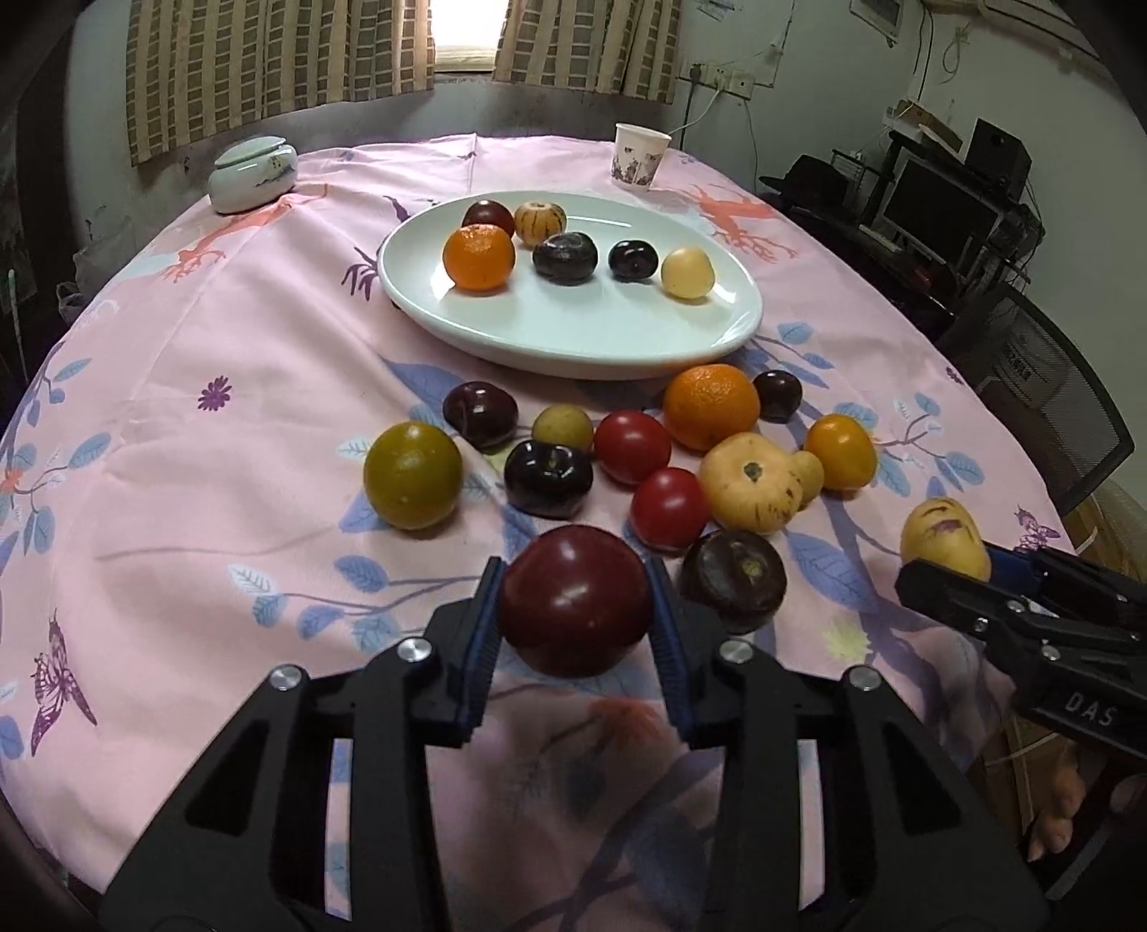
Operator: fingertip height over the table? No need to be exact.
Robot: roughly 27 mm
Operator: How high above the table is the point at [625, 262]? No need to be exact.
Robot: roughly 18 mm
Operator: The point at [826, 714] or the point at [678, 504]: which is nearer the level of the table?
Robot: the point at [678, 504]
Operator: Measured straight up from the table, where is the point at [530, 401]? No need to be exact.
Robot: roughly 0 mm
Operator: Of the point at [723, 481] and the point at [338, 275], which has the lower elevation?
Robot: the point at [338, 275]
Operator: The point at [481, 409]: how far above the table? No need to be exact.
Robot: roughly 16 mm
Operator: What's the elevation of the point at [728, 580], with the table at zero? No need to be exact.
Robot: roughly 19 mm
